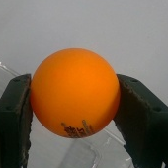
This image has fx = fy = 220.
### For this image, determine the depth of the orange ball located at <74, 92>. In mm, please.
Roughly 72 millimeters.

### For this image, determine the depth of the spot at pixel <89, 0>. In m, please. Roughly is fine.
Roughly 0.28 meters.

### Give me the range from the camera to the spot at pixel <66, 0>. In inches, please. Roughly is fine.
Roughly 11 inches.

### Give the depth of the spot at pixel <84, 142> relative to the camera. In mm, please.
Roughly 238 millimeters.

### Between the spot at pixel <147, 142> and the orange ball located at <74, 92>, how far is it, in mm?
Roughly 29 millimeters.

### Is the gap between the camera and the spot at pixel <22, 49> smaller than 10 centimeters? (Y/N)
N.

